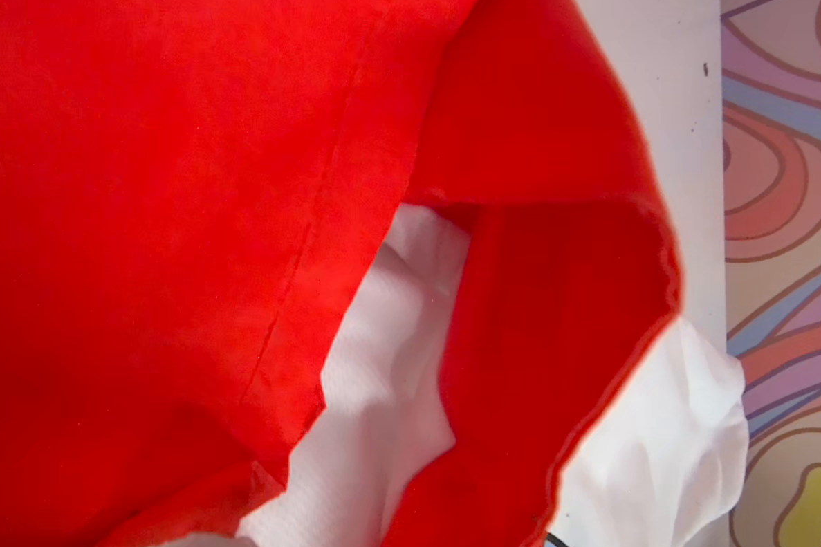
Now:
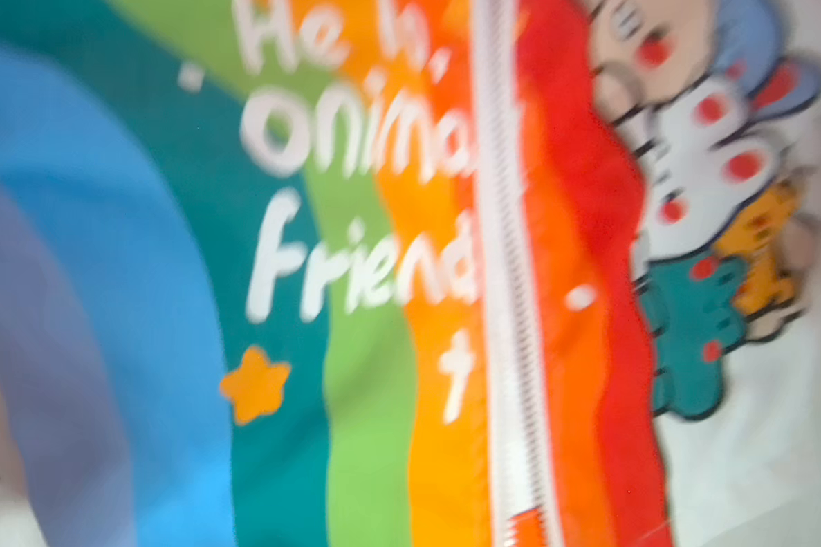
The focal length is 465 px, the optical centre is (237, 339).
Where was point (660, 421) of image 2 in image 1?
out of view
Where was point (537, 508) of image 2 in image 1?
out of view
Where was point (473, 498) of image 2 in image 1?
out of view
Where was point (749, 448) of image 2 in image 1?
out of view
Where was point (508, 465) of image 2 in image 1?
out of view
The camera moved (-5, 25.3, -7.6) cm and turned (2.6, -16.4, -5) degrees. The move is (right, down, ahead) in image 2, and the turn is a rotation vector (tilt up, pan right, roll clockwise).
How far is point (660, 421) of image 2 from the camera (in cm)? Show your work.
Match in image 1: out of view, so can't triangulate
Estimated depth: about 22.6 cm
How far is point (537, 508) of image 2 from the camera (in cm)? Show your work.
Match in image 1: out of view, so can't triangulate
Estimated depth: about 20.2 cm
